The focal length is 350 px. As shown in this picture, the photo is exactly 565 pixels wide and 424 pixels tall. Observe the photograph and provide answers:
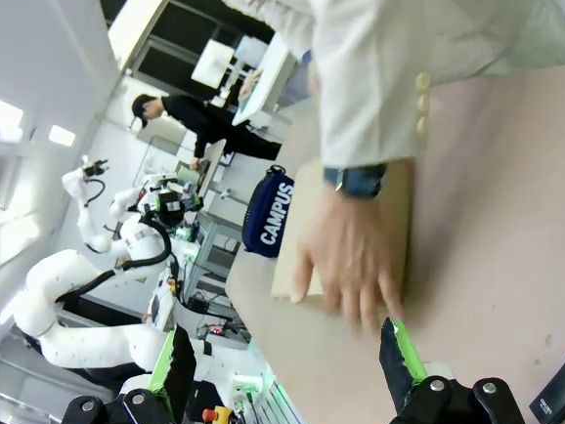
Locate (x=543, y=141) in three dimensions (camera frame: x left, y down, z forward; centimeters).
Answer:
(-29.6, -8.4, 32.3)

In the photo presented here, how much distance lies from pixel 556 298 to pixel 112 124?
6142 mm

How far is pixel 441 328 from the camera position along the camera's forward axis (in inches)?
14.62

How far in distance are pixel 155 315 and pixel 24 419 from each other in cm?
183.2

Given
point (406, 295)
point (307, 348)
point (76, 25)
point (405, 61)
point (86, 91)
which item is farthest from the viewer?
point (86, 91)

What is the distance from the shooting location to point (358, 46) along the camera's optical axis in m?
0.317

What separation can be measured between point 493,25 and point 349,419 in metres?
0.598

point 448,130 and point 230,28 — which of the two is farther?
point 230,28

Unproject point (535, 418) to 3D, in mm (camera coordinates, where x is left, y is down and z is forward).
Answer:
(-228, 181, 222)

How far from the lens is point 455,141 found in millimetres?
463

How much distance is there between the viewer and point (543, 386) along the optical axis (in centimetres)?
23.0

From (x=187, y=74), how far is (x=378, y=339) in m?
5.974

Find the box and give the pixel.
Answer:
(287, 275)

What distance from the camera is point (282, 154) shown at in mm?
1106

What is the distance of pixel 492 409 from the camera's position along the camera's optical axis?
0.077m

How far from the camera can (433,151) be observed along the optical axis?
499 mm

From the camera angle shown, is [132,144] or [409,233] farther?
[132,144]

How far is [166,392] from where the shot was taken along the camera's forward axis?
0.333 ft
